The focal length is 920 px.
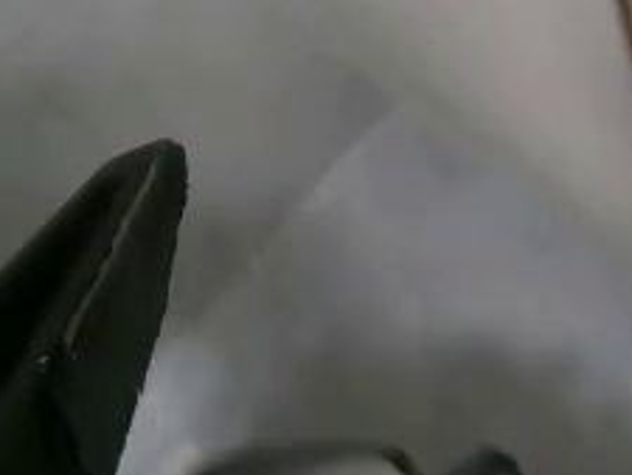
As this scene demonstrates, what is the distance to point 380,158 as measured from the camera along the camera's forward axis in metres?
0.994

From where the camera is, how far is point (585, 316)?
84.0 centimetres

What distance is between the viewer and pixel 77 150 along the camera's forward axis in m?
0.804

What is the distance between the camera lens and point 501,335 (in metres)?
0.868

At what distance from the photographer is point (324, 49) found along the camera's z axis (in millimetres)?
903

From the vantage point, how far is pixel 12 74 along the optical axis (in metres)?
0.730

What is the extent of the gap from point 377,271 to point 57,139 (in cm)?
33.6

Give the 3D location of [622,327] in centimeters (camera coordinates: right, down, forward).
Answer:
(28.4, 8.4, 82.2)

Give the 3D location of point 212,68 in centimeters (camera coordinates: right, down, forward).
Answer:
(-8.9, -15.1, 83.7)

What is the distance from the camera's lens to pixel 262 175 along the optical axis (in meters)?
0.952

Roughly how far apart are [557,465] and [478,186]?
0.291 meters

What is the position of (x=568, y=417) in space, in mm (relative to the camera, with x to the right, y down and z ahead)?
(230, 163, 815)

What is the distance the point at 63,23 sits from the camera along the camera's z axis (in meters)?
0.728

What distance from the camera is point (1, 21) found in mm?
698
